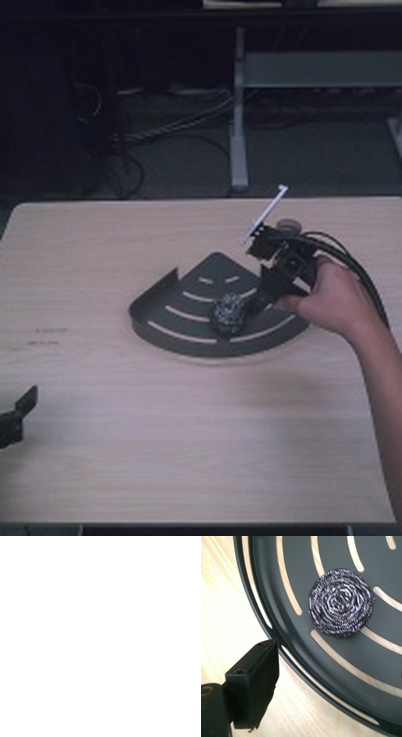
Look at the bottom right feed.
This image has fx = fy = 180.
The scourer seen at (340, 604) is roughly 5.7 centimeters across.
